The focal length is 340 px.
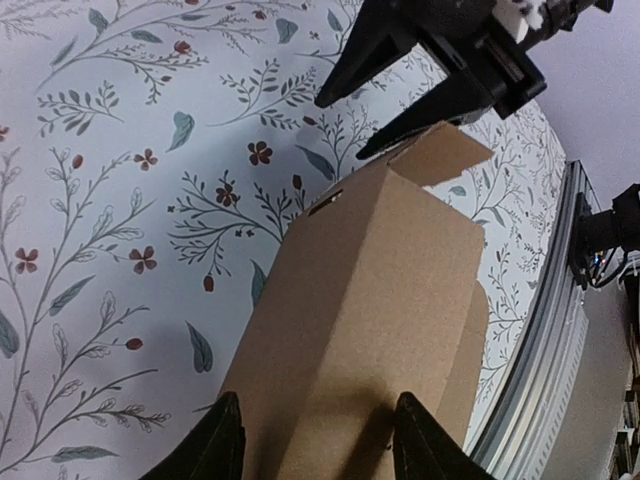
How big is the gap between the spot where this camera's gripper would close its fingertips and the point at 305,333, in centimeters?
2.5

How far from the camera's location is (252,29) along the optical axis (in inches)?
8.82

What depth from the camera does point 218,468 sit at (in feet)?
0.222

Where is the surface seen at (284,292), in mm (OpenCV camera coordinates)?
(-14, 25, 143)

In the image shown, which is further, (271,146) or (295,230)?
(271,146)

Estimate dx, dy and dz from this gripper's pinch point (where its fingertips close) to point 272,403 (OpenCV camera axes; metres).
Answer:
(-0.014, 0.001, 0.005)

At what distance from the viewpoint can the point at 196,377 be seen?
152 mm

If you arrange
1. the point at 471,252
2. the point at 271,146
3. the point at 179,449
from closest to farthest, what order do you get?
the point at 179,449, the point at 471,252, the point at 271,146

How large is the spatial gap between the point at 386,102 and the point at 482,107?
0.151m

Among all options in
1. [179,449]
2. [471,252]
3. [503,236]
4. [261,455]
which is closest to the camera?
[179,449]

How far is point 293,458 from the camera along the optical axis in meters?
0.077

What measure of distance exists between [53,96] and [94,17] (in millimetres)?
70

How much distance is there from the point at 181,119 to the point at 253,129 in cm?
4.5

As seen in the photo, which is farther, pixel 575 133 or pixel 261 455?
pixel 575 133

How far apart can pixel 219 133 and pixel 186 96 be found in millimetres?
33

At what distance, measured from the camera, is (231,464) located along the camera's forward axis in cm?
7.8

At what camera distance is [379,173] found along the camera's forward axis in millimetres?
118

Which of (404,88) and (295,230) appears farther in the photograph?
(404,88)

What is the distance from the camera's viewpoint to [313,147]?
0.729 ft

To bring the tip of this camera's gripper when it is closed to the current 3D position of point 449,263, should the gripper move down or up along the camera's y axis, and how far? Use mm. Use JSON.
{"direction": "up", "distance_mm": 43}

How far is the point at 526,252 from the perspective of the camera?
33.4cm

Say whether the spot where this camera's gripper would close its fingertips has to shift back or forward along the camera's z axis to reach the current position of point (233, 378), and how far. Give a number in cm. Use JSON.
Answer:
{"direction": "forward", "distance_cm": 5.3}

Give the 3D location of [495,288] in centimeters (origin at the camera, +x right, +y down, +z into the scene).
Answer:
(16.6, 5.0, 28.6)

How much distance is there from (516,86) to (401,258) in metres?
0.104

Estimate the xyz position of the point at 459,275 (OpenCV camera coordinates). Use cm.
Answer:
(5.0, 1.5, 11.3)

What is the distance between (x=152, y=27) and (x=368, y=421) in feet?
0.826

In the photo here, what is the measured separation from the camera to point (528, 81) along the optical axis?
4.91 inches
